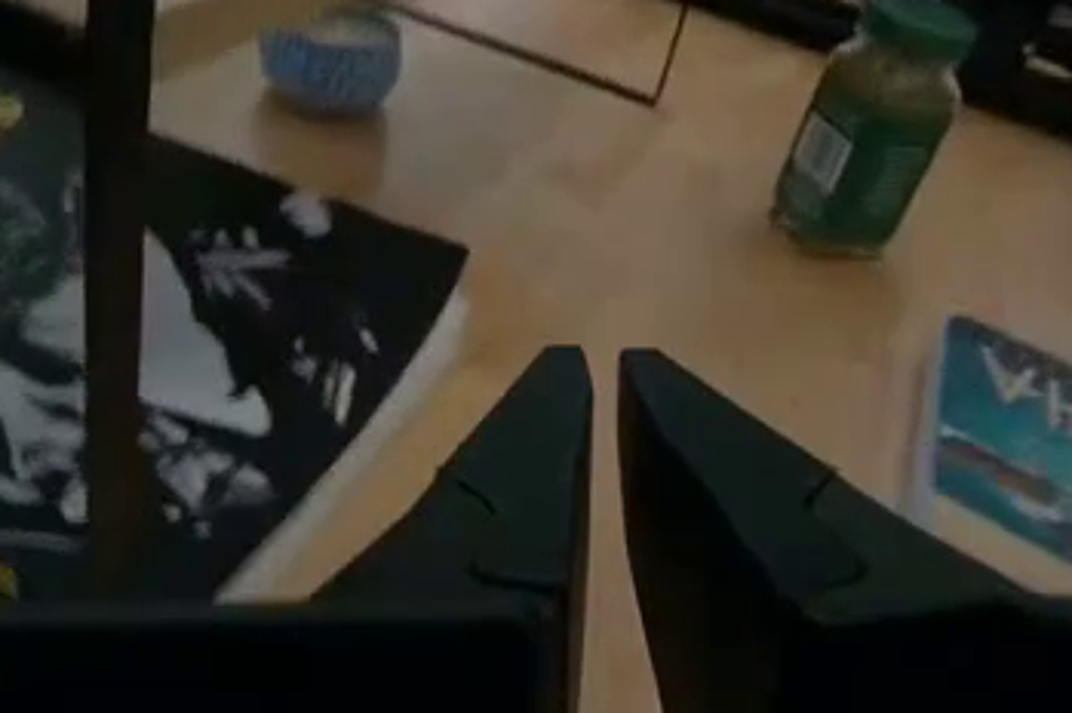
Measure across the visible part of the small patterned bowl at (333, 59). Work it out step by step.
Real span ≈ 5.9 cm
Opposite edges: (266, 74), (400, 52)
Span in pixels = √((400 − 266)² + (74 − 52)²) = 136 px
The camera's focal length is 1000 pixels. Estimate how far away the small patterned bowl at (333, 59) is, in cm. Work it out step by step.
Depth = focal length × real span / span in pixels = 1000 × 5.9 / 136 = 43.4 cm
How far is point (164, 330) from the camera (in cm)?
26.4
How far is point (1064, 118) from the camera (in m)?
0.633
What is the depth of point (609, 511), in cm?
27.2
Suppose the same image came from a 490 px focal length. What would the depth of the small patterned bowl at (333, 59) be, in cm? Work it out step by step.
Depth = focal length × real span / span in pixels = 490 × 5.9 / 136 = 21.3 cm
